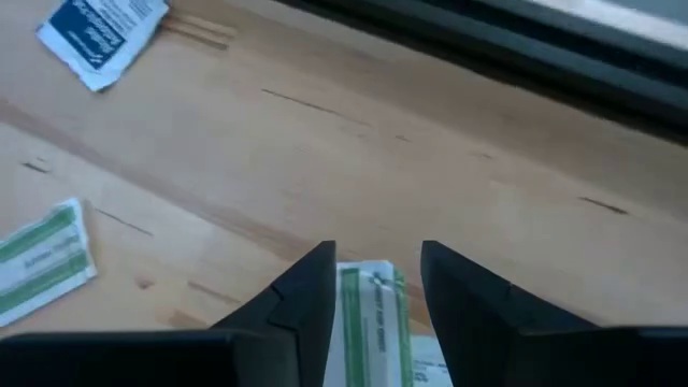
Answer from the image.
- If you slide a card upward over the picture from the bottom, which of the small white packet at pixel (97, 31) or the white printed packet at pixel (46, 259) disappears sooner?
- the white printed packet
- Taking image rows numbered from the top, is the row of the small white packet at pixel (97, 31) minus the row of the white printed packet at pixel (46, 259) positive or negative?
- negative
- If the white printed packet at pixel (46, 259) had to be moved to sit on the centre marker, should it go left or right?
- right
